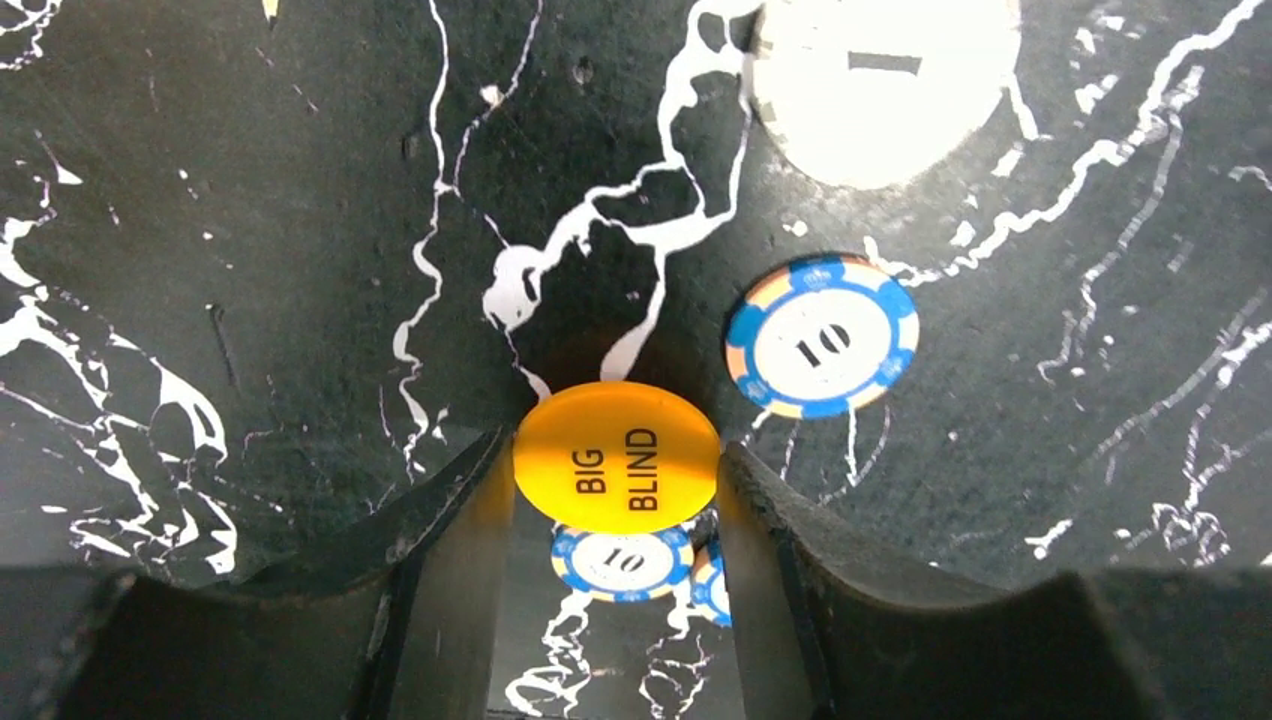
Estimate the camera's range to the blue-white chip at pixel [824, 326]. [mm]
I'd estimate 134 mm.

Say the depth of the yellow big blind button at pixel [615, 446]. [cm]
It's roughly 14.5 cm from the lens.

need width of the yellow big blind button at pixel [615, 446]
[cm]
4.6 cm wide.

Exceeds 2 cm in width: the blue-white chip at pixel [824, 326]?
Yes

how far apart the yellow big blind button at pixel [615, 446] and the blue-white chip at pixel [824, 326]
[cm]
Somewhere around 5.2 cm.

